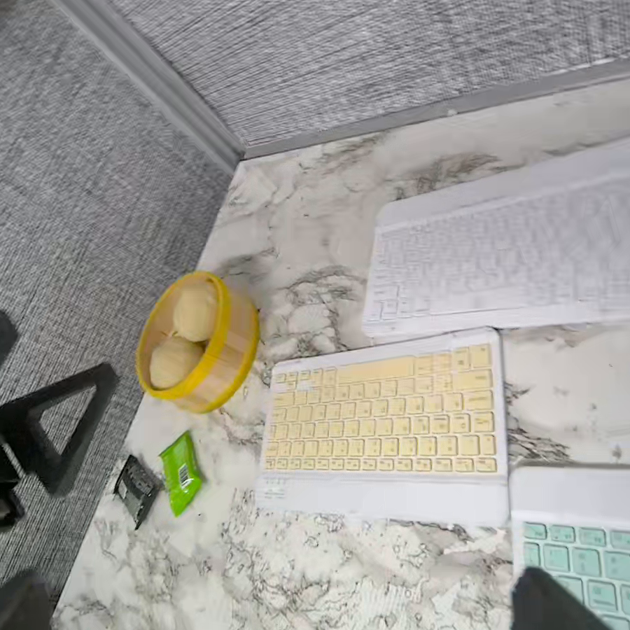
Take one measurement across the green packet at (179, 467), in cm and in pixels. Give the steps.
Real size ≈ 8.2 cm
Opposite edges: (172, 443), (190, 503)
Size in pixels = √((190 − 172)² + (503 − 443)²) = 63 px
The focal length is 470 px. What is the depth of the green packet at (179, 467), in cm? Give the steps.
Distance from the camera = focal length × real size ÷ size in pixels = 470 × 8.2 ÷ 63 = 61.2 cm
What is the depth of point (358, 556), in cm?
41.1
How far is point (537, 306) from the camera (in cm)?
39.9
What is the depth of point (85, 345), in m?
0.694
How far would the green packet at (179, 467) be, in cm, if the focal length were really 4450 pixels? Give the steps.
Distance from the camera = focal length × real size ÷ size in pixels = 4450 × 8.2 ÷ 63 = 579.2 cm
